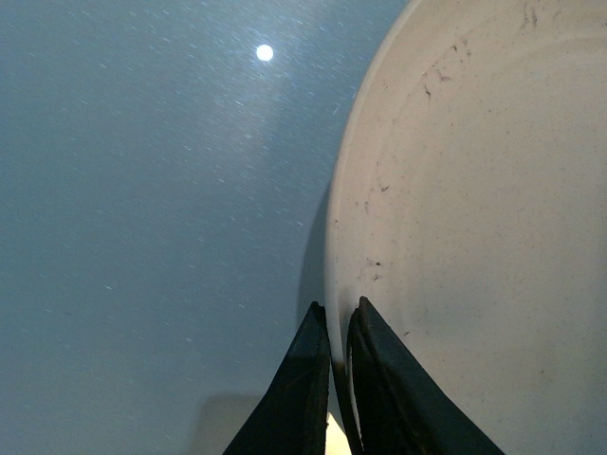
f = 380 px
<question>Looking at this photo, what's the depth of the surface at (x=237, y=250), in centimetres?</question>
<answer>about 12.9 cm</answer>
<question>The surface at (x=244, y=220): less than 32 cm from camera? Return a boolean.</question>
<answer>true</answer>
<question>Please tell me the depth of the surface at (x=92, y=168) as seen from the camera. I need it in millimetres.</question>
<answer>about 125 mm</answer>
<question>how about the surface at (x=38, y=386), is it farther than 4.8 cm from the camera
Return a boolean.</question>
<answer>true</answer>
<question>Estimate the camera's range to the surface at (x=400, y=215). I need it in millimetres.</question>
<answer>about 111 mm</answer>
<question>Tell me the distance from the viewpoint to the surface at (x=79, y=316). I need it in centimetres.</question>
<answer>about 12.3 cm</answer>
